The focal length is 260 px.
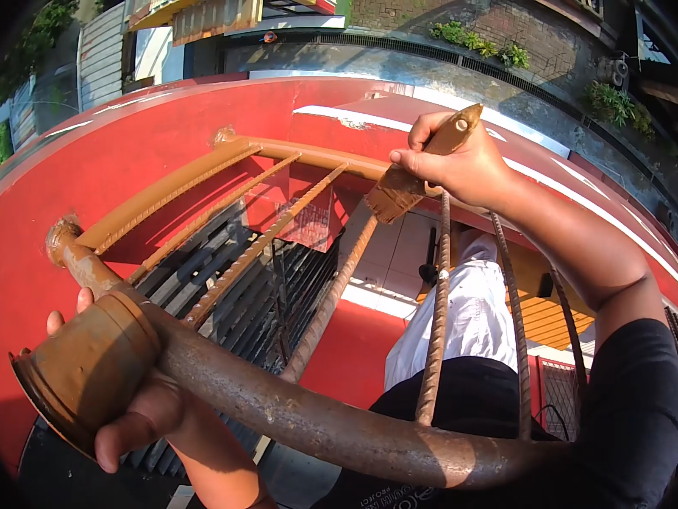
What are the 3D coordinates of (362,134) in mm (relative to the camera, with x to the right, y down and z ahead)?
(49, -257, 516)

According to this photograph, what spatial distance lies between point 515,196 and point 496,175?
0.089 ft

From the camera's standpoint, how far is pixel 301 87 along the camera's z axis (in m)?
0.781

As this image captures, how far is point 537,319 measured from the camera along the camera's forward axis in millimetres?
1113

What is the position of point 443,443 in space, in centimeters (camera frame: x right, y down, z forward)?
(6.6, 12.0, 12.5)

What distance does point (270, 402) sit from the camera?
0.454 feet

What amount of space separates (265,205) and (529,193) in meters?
0.676

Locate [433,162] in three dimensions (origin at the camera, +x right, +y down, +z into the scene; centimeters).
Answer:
(8.1, -8.0, 20.6)

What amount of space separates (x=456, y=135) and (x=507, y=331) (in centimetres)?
43.4

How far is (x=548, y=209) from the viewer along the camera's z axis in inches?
7.19

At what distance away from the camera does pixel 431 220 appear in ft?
6.314

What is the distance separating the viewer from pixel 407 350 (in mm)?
572

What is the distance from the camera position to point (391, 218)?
12.50 inches

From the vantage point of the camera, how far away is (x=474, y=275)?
59.8cm

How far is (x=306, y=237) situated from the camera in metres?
0.746
